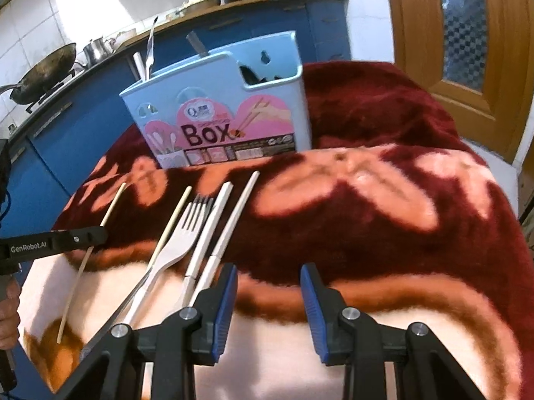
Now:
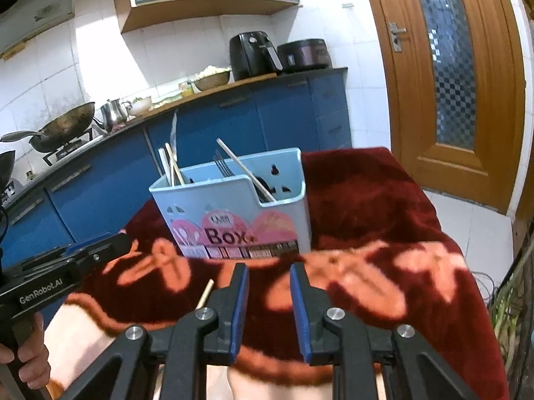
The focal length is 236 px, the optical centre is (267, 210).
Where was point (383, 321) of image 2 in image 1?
[410, 233]
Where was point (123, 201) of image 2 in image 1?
[108, 134]
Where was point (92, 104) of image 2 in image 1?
[73, 44]
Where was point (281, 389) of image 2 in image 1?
[274, 326]
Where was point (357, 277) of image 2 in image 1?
[372, 176]
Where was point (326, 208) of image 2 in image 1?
[328, 107]
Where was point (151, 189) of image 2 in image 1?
[121, 93]
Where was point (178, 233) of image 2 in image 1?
[153, 139]
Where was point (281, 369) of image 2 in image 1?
[274, 299]
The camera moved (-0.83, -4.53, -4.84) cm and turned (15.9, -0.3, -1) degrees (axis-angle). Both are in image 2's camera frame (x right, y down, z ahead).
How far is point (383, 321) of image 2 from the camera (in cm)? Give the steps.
Match in image 1: (410, 233)
Lens distortion: too large to triangulate
Estimated depth: about 17.1 cm
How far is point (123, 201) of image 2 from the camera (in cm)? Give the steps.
Match in image 1: (108, 134)
Lens distortion: too large to triangulate
Estimated depth: about 65.8 cm
